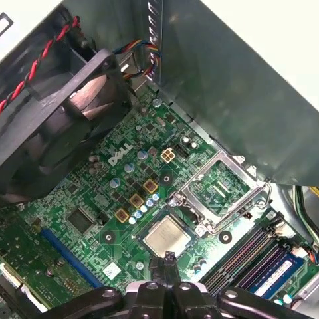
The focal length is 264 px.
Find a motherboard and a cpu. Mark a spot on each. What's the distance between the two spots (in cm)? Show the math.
Motherboard: pixel (42, 229), depth ≈ 23.7 cm
Cpu: pixel (166, 237), depth ≈ 23.5 cm
Gap in the image plane ≈ 11.3 cm
Depth gap = 23.7 - 23.5 = 0.2 cm
Total distance = √(gap in the image plane² + depth gap²) = √(11.3² + 0.2²) = 11.3 cm
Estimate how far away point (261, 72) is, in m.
0.110
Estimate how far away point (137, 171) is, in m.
0.244
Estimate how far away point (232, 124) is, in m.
0.182
